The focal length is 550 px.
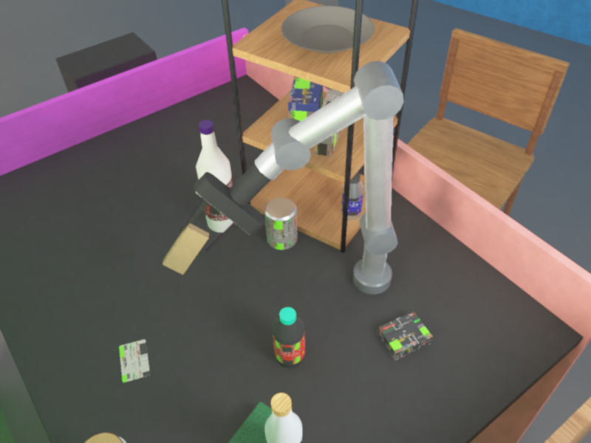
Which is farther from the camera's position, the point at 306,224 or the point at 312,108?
the point at 306,224

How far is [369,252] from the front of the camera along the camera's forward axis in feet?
3.689

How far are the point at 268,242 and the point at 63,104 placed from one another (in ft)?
2.324

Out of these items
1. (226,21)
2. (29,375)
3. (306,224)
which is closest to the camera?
(226,21)

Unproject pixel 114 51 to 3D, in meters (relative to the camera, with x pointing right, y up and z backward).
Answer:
(-0.689, 0.650, -2.105)

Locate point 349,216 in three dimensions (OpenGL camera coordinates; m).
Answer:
(0.131, 0.012, -1.354)

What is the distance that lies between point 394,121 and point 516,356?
572 millimetres

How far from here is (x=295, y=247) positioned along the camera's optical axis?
132.6 cm

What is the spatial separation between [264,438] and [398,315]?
39.3 centimetres

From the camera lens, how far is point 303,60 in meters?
1.049

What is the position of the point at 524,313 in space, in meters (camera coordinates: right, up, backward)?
(0.492, -0.198, -1.187)

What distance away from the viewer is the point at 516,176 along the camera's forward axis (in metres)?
2.047

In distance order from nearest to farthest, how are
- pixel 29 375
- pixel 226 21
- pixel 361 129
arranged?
pixel 226 21 < pixel 29 375 < pixel 361 129

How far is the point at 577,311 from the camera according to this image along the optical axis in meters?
1.127

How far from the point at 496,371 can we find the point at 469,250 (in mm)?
312

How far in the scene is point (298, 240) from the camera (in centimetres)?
134.2

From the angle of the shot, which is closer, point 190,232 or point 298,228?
point 190,232

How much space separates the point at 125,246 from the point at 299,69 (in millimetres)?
625

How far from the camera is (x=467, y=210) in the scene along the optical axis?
1258 mm

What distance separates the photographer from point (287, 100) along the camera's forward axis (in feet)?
4.391

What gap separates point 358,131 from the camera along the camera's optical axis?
124.9cm

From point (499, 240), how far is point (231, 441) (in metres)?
0.705

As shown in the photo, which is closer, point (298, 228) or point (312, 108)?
point (312, 108)
